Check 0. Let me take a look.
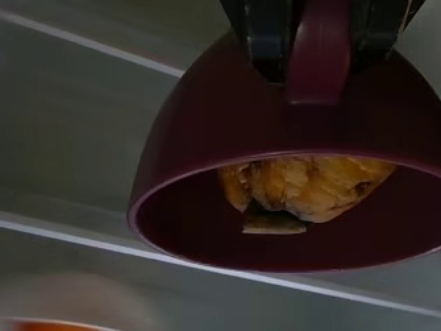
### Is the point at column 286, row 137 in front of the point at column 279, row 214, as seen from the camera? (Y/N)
Y

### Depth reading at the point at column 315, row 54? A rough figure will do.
approx. 8 cm

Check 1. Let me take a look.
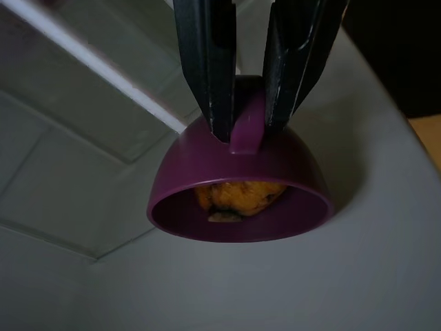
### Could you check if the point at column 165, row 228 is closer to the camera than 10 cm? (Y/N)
N

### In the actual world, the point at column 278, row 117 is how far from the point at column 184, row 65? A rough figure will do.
approx. 3 cm

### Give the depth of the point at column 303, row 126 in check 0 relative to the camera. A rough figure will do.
approx. 9 cm

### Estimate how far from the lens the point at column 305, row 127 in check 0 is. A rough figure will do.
approx. 9 cm

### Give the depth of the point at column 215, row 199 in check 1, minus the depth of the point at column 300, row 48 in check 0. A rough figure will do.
7 cm

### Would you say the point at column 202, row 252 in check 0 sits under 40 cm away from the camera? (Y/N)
Y

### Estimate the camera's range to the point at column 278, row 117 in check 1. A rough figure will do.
approx. 8 cm

